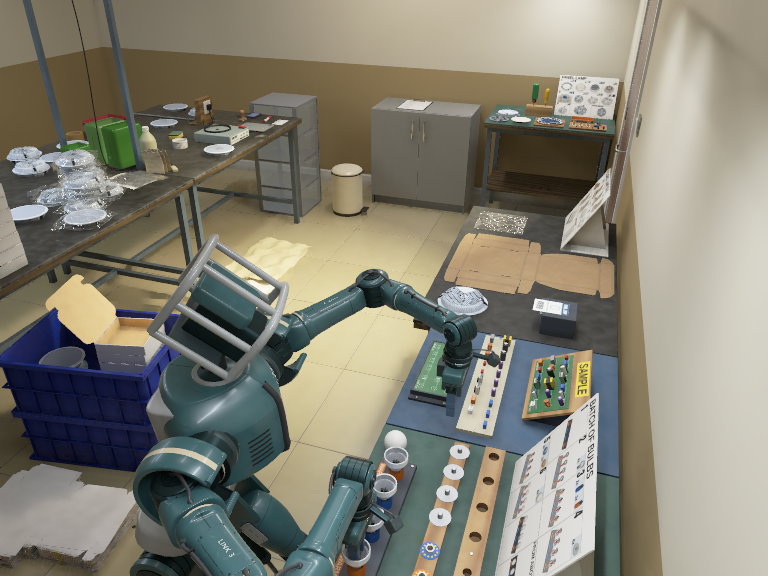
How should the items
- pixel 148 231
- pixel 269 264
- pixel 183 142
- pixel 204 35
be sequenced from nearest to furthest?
1. pixel 183 142
2. pixel 269 264
3. pixel 148 231
4. pixel 204 35

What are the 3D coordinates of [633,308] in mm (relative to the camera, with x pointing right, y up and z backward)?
(780, -64, -1898)

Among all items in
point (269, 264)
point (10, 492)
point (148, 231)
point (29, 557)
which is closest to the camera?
point (29, 557)

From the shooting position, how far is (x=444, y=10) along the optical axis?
4678mm

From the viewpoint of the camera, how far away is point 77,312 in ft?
8.170

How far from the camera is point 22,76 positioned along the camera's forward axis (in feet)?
16.449

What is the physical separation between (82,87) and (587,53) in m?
4.449

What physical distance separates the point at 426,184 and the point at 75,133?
255.8 centimetres

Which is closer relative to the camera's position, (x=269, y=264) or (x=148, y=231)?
(x=269, y=264)

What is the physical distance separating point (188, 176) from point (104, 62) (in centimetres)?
336.3

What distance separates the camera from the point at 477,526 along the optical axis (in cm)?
132.7

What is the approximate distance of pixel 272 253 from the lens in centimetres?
432.0

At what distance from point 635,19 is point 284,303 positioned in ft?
13.852

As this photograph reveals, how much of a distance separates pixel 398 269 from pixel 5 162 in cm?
244.6

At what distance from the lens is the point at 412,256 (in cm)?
432.3

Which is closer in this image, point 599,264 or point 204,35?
point 599,264

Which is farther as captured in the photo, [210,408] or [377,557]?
[377,557]

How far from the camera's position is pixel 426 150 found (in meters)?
4.814

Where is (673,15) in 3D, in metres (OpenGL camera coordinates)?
(1.028, 0.967, -2.156)

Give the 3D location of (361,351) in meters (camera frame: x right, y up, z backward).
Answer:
(-0.123, -0.347, -3.318)

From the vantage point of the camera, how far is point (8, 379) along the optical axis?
239.1 cm

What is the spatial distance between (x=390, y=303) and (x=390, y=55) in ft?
12.998

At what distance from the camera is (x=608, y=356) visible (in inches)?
75.21
